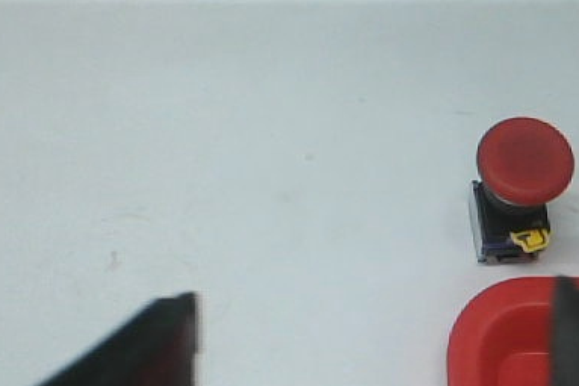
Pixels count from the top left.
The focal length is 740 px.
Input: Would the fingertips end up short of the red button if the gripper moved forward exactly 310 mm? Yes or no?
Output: no
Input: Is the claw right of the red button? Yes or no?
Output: no
